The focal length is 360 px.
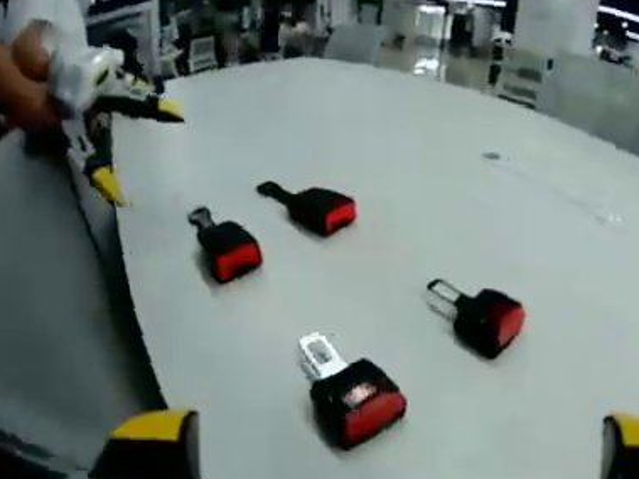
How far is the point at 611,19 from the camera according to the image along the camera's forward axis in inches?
138.69

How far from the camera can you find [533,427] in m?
0.18

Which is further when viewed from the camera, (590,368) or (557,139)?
(557,139)

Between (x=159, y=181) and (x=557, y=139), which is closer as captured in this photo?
(x=159, y=181)

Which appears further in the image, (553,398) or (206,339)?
(206,339)

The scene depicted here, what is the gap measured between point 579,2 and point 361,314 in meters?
4.56

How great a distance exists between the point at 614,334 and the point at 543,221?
7.68 inches

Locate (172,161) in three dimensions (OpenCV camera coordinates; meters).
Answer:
(-0.290, -0.153, 0.644)

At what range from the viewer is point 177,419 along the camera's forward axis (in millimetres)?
106

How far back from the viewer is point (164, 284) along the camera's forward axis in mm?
338

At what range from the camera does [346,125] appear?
2.446 ft

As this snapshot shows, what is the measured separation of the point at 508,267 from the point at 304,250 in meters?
0.21

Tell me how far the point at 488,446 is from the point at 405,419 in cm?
5.7

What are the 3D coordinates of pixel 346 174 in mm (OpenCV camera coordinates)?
(38, -96, 522)

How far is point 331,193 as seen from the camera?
16.01 inches

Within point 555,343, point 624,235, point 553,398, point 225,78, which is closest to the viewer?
point 553,398

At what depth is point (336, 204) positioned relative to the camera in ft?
1.25

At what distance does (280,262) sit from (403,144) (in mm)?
388

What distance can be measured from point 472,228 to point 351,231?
140 millimetres

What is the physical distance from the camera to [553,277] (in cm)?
29.9

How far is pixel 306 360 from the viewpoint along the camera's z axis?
25.2cm

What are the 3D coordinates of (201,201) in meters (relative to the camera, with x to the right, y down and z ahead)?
(-0.167, -0.054, 0.482)

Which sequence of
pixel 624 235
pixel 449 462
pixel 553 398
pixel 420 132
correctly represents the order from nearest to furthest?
1. pixel 449 462
2. pixel 553 398
3. pixel 624 235
4. pixel 420 132
